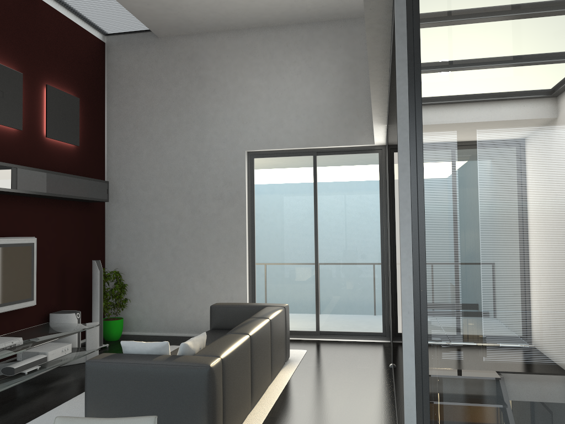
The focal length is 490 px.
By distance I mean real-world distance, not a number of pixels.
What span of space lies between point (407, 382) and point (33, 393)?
399 cm

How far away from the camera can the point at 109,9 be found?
6754mm

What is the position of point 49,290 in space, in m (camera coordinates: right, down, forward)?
(-2.97, 1.00, 6.25)

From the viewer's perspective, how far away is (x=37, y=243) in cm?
604

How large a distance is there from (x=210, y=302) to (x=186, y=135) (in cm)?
250

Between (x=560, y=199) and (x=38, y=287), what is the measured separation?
5843 mm

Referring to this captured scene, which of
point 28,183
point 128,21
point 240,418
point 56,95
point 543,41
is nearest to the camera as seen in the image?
point 543,41

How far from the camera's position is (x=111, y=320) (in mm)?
6920

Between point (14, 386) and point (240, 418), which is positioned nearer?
point (240, 418)

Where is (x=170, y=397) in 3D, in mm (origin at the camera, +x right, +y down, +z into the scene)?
(-725, 1204, 3174)

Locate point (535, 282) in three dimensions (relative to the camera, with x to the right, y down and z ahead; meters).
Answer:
(1.09, 0.31, 2.11)

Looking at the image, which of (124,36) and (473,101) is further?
(124,36)

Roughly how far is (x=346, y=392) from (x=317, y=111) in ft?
12.8

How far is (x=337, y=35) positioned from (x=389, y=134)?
301 cm

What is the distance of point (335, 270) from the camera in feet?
22.8

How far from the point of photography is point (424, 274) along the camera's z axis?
2.20 m

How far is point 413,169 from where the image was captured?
7.31 feet

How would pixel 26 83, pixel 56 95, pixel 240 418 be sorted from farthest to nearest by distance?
pixel 56 95
pixel 26 83
pixel 240 418

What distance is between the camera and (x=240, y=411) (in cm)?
374

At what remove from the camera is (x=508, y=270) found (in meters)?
2.14

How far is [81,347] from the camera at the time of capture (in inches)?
235

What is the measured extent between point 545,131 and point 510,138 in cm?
15

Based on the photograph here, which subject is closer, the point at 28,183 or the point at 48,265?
the point at 28,183
